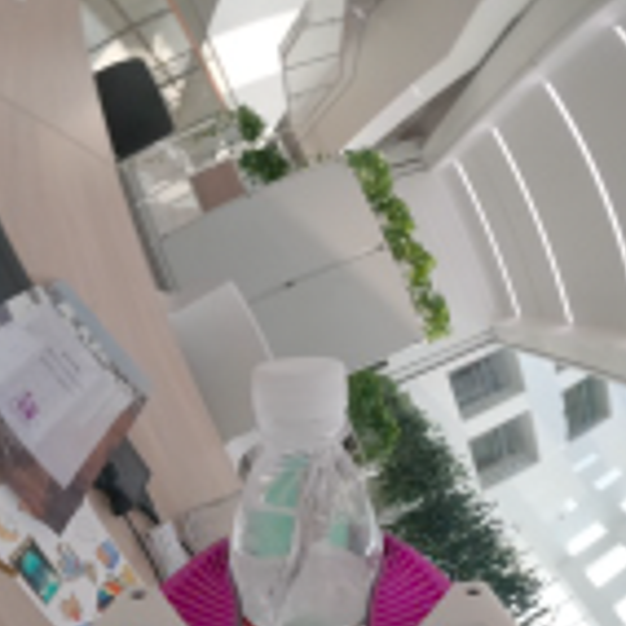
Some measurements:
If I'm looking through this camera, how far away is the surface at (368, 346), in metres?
2.745 metres
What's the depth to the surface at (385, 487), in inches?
152.6 inches
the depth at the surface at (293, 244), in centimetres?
268.7 centimetres
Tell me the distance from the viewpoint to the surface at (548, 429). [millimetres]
5406 millimetres
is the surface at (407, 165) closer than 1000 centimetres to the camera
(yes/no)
yes
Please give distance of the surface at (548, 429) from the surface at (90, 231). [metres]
6.811 metres
